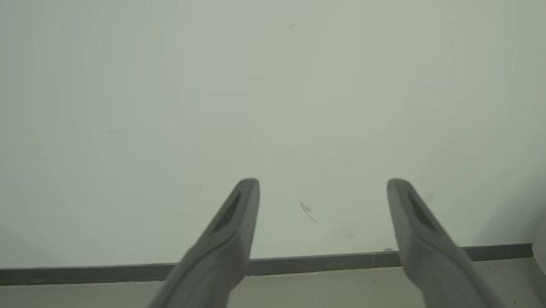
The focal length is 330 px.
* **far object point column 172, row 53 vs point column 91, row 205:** Point column 91, row 205
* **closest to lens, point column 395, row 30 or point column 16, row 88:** Point column 395, row 30
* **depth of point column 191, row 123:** 0.560 metres
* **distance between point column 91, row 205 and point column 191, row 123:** 0.260 metres
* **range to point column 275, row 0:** 0.458 metres
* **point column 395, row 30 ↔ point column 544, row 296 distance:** 0.605 metres
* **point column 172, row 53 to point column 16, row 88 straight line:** 0.249 metres
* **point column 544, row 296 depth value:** 0.564 metres
